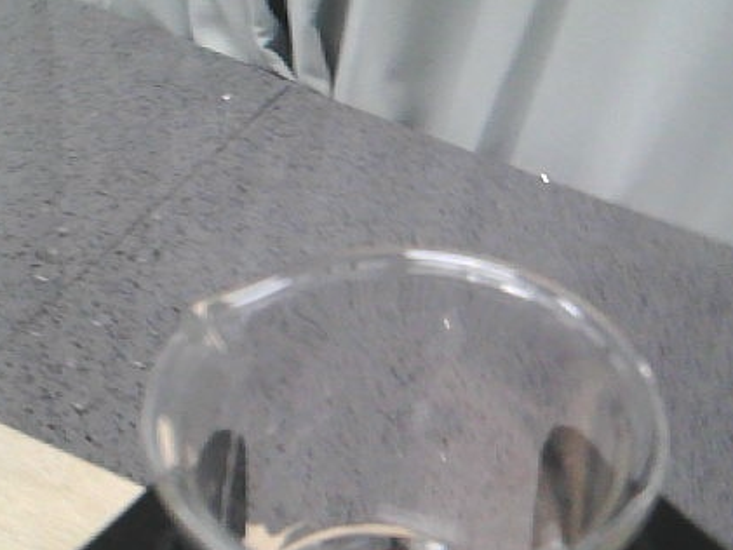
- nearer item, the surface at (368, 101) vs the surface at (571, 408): surface at (571, 408)
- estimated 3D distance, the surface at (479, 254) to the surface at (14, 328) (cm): 24.0
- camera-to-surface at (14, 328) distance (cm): 37.7
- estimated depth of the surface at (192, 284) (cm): 41.7
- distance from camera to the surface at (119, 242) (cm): 43.1
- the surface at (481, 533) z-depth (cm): 11.7
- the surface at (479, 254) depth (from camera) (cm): 47.7
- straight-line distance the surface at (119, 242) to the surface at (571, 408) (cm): 36.6
